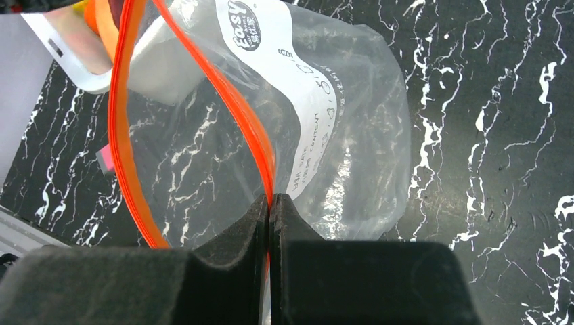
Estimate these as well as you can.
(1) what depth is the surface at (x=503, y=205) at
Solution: 0.331 m
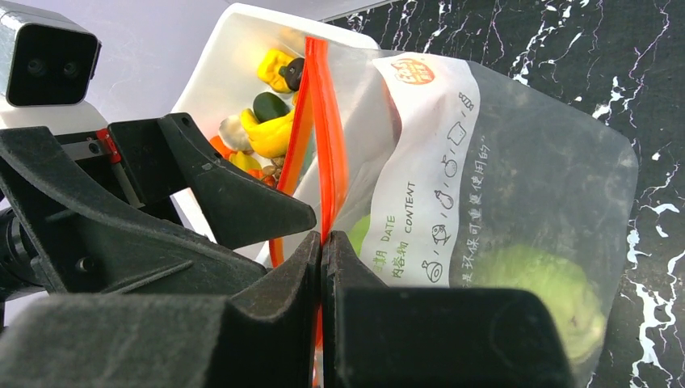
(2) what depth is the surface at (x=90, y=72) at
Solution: 0.196 m
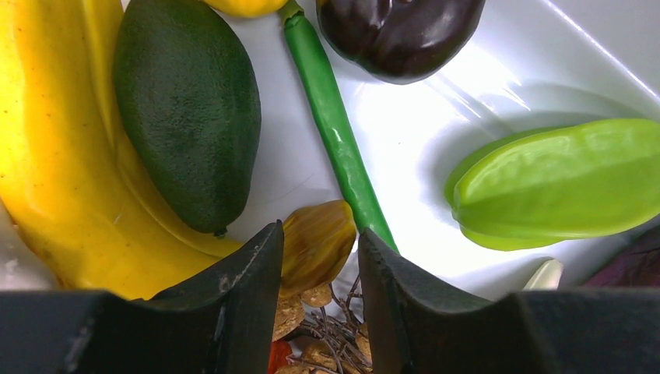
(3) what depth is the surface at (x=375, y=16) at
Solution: 0.111 m
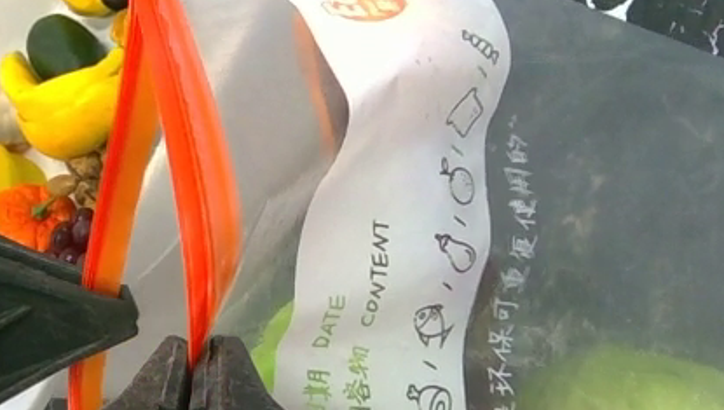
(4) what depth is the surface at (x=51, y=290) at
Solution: 0.222 m
